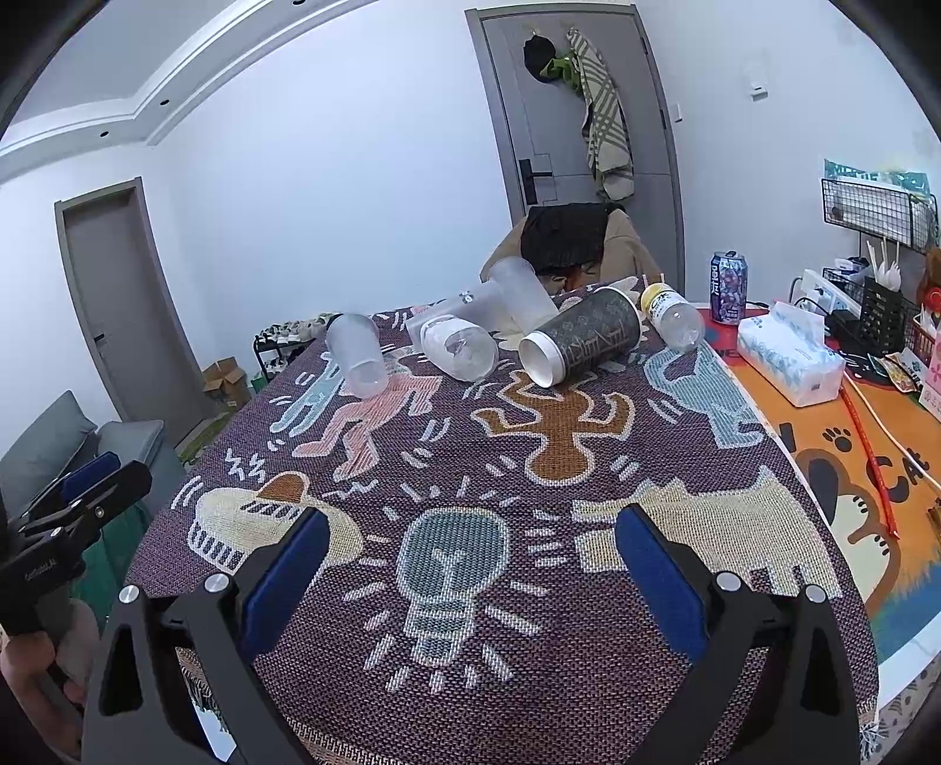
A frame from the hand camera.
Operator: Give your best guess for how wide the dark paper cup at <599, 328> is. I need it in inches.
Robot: Approximately 2.8 in
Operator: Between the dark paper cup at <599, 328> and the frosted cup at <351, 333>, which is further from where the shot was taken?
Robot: The frosted cup
